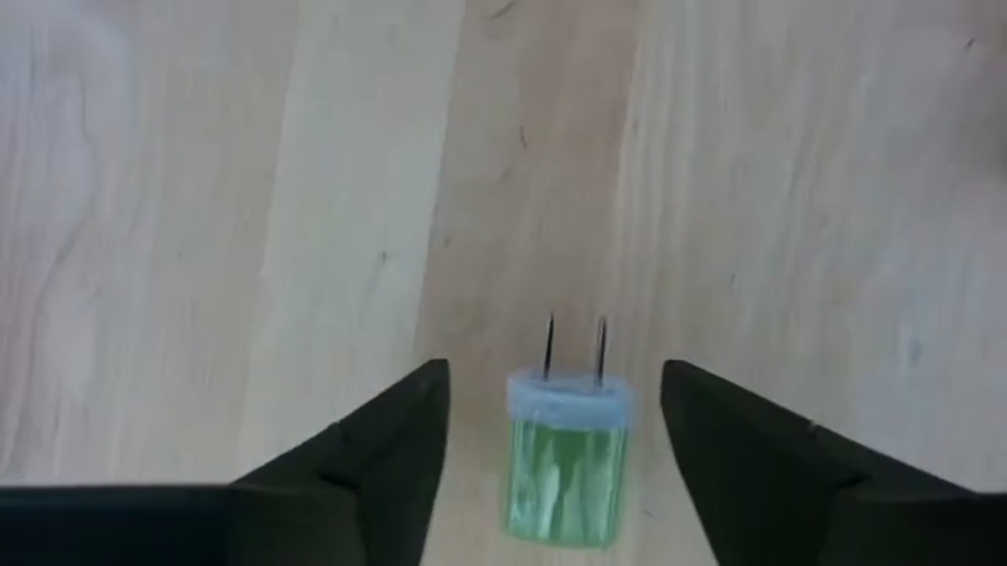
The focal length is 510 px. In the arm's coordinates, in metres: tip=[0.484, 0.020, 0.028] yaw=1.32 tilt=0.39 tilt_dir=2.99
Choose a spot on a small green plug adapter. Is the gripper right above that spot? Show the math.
Small green plug adapter: at (567, 461)
Spot straight below the gripper: (550, 365)
Offset right in the picture ≈ 0.003 m
Offset up in the picture ≈ -0.019 m
Picture right, in the arm's axes = (cos(yaw), sin(yaw)) = (cos(1.32), sin(1.32)) = (0.248, 0.969)
Picture up, in the arm's axes = (-sin(yaw), cos(yaw)) = (-0.969, 0.248)
Move = offset right × picture right + offset up × picture up = 0.003 × (0.248, 0.969) + (-0.019) × (-0.969, 0.248) = (0.019, -0.002) m
Target = tip + move = (0.484, 0.020) + (0.019, -0.002) = (0.503, 0.018) m
Distance to move = √(0.019² + (-0.002)²) = 0.019 m
Lined up (within 0.02 m)? 0.019 < 0.02, so yes
